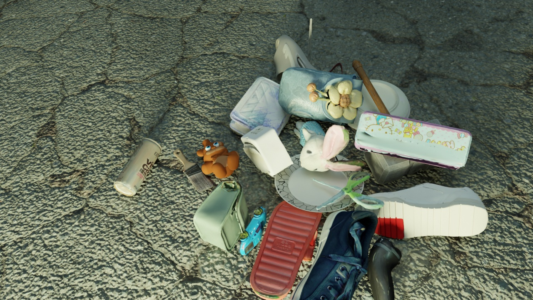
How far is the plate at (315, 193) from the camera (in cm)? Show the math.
Opposite edges: (275, 175), (353, 201)
Actual size across the view ≈ 17.8 cm
Apparent size = √((353 − 275)² + (201 − 175)²) = 82 px
Focal length ≈ 380 px
Depth = focal length × actual size ÷ apparent size = 380 × 17.8 ÷ 82 = 82.5 cm
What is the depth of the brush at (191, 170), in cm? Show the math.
Opposite edges: (175, 150), (207, 189)
Actual size across the view ≈ 12.1 cm
Apparent size = √((207 − 175)² + (189 − 150)²) = 50 px
Depth = focal length × actual size ÷ apparent size = 380 × 12.1 ÷ 50 = 92.0 cm
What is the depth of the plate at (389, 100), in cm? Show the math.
Opposite edges: (348, 124), (407, 99)
Actual size across the view ≈ 16.2 cm
Apparent size = √((407 − 348)² + (124 − 99)²) = 64 px
Depth = focal length × actual size ÷ apparent size = 380 × 16.2 ÷ 64 = 96.2 cm
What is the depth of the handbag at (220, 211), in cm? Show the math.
Opposite edges: (240, 184), (204, 240)
Actual size across the view ≈ 13.1 cm
Apparent size = √((240 − 204)² + (240 − 184)²) = 67 px
Depth = focal length × actual size ÷ apparent size = 380 × 13.1 ÷ 67 = 74.3 cm
